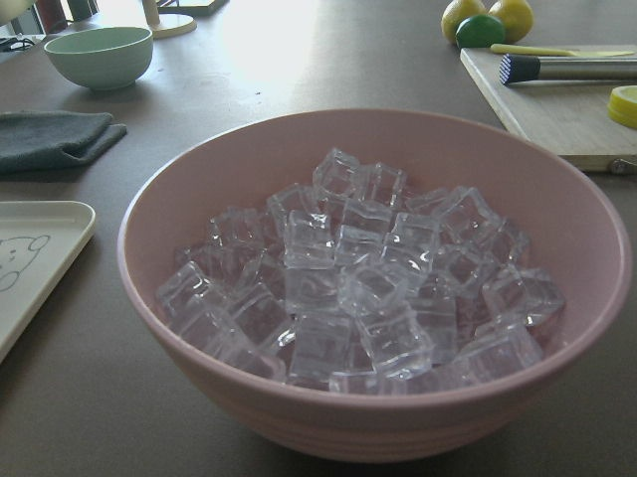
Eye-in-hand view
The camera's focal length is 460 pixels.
Query: Need to know if the point at (242, 193) is further from the camera than the point at (78, 447).
Result: yes
Query: Report the depth value at the point at (48, 119). (Unit: mm) Just the number.
Result: 501
Query: From the camera's point of view, which is nearer: the point at (331, 397) or the point at (1, 75)?
Result: point at (331, 397)
Query: Of the point at (47, 83) and the point at (539, 250), which sits deeper in the scene?
Result: point at (47, 83)
Query: What's the distance between the point at (47, 83) and the point at (78, 447) in mm? Just the number.
Result: 592
Query: How far are the point at (331, 397) and the point at (242, 193) from each other in mm? Just the number.
Result: 176
